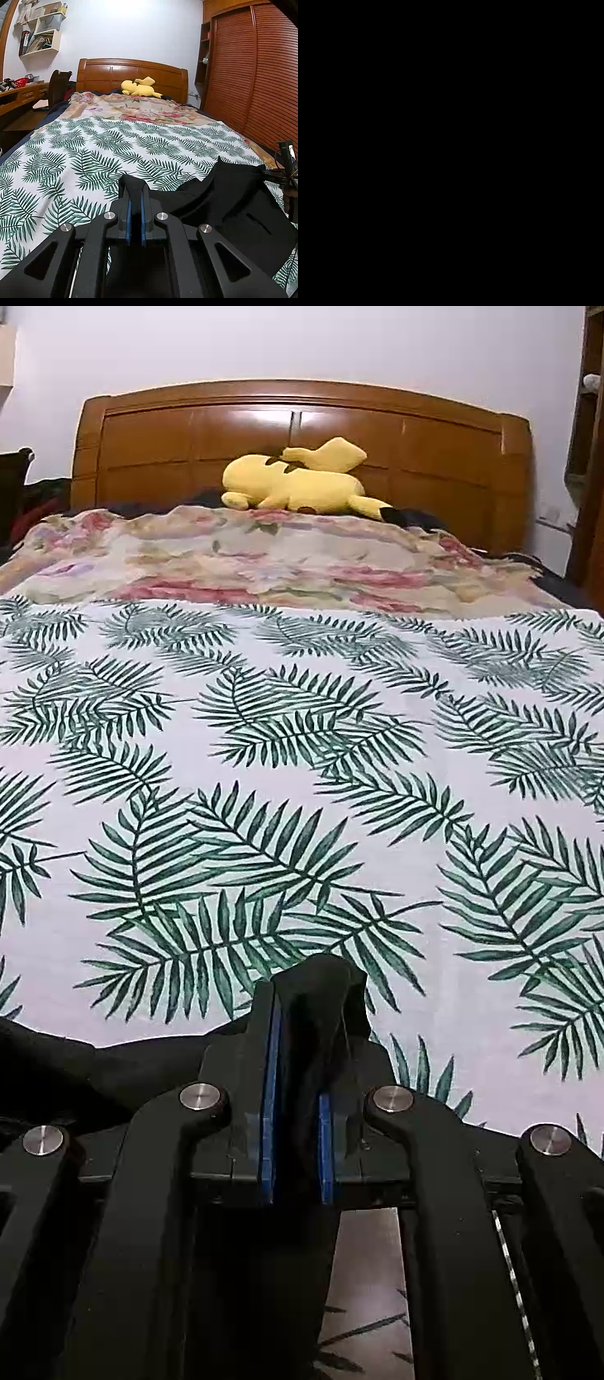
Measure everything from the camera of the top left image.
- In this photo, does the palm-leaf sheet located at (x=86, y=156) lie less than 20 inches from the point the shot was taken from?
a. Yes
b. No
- a
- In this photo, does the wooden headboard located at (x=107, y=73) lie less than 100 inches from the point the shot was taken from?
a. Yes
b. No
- a
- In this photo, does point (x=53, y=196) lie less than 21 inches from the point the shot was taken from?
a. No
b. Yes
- b
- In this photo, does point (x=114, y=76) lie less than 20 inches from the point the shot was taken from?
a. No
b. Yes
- a
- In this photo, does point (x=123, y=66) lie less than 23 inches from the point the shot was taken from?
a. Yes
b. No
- b
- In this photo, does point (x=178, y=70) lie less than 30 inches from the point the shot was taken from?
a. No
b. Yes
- a
